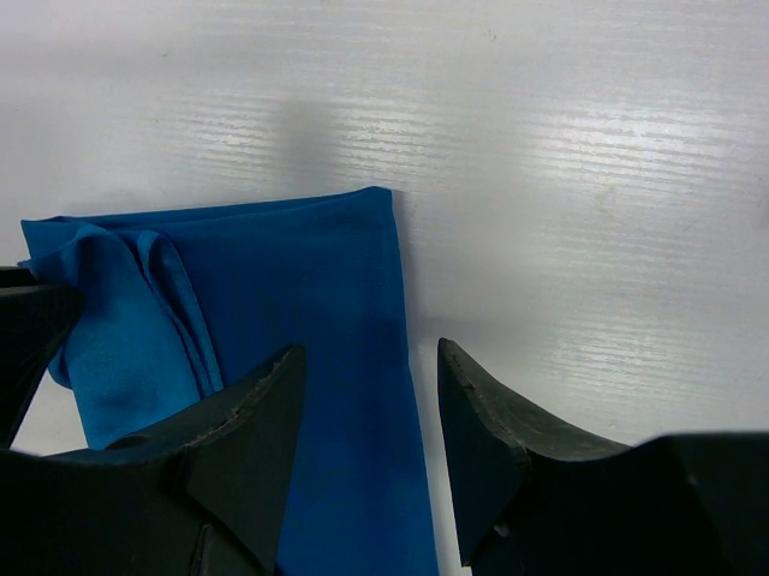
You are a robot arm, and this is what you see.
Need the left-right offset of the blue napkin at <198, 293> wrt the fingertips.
Left: 8 cm.
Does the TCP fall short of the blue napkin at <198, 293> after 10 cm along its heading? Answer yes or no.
No.
